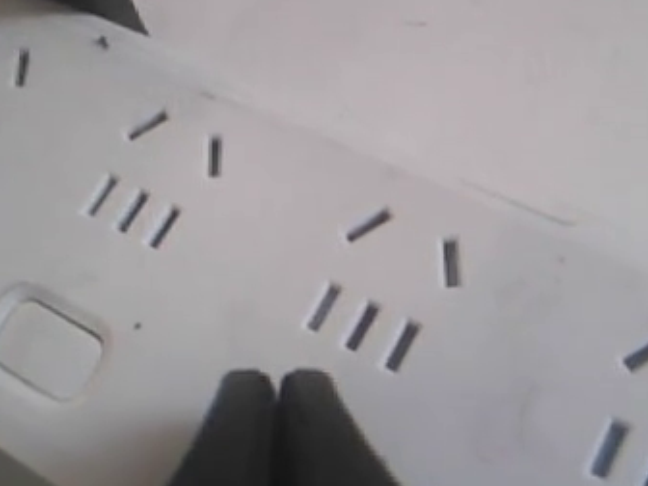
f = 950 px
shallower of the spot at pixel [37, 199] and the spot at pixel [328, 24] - The spot at pixel [37, 199]
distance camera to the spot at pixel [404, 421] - 0.12m
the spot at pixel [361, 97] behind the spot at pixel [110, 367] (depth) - 0.05m
